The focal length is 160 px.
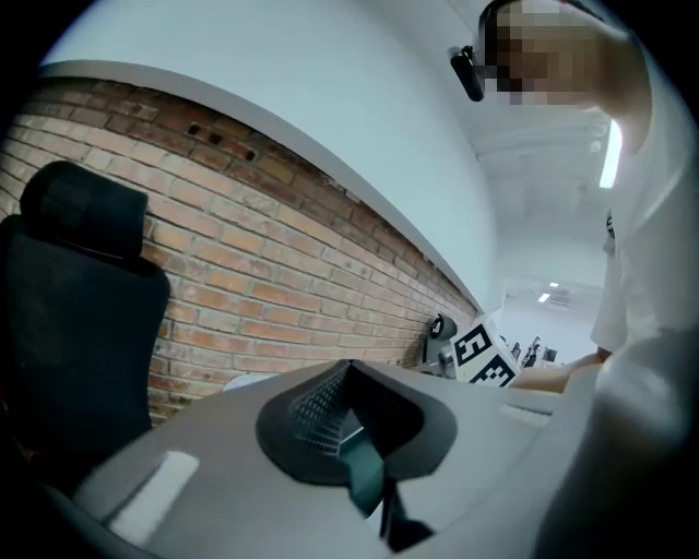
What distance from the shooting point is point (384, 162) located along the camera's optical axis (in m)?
0.479

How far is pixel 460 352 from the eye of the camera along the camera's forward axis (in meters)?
0.188

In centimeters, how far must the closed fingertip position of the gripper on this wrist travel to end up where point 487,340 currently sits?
17.6

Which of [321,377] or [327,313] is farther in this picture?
[327,313]

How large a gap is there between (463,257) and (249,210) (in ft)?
4.198

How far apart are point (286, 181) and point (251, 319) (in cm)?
42.5

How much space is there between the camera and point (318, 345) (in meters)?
0.580

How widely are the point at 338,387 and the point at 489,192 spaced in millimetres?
2743

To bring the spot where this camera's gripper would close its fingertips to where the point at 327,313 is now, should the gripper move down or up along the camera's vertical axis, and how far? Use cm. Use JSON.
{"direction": "down", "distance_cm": 7.4}

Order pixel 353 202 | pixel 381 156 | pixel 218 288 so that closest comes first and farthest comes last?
pixel 218 288, pixel 381 156, pixel 353 202

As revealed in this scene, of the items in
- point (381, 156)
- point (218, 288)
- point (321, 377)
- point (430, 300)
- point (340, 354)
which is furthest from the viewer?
point (430, 300)

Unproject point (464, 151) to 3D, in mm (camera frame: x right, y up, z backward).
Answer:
(962, 1065, -994)

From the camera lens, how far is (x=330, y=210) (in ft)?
1.778

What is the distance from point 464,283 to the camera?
1.141 m

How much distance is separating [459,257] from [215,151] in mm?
1317

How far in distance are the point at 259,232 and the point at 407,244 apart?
693mm

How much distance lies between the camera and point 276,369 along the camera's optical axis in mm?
491

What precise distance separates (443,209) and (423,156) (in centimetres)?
29.6

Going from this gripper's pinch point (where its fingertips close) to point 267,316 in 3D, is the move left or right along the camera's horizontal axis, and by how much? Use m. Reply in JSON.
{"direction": "left", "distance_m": 0.254}

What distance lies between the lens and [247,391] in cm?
6.2

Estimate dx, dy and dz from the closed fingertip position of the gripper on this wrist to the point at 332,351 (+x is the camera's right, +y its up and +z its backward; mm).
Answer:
(-73, -234, -512)

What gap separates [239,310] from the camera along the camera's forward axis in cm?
41.1

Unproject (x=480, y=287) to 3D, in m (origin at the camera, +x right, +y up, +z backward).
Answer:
(1.470, -0.098, -1.564)

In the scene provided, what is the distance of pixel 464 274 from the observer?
1111 mm

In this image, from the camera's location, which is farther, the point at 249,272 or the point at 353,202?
the point at 353,202

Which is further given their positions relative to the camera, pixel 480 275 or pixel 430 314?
pixel 480 275

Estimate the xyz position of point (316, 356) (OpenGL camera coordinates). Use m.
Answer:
(-0.123, -0.292, -0.579)
